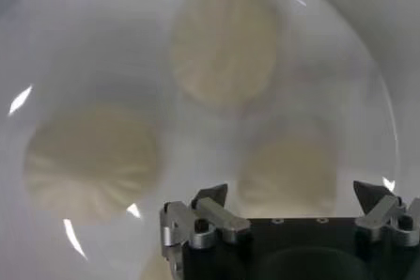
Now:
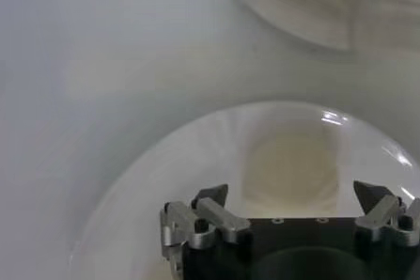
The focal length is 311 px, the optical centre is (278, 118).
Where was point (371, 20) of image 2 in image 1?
out of view
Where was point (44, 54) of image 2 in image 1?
out of view
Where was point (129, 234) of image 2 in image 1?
[35, 71]
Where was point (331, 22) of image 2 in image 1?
out of view
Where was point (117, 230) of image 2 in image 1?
[22, 64]
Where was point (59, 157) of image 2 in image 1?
out of view
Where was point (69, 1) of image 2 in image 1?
out of view
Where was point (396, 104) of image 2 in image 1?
out of view
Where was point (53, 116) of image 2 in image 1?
out of view
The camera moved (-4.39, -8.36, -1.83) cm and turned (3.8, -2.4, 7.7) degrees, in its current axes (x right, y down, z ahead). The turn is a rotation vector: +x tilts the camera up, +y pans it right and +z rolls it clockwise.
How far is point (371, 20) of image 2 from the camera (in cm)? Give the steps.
In image 1: out of view, so can't triangulate
Depth ~ 28.2 cm
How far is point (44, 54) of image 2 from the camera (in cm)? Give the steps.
In image 1: out of view, so can't triangulate
Depth ~ 24.0 cm
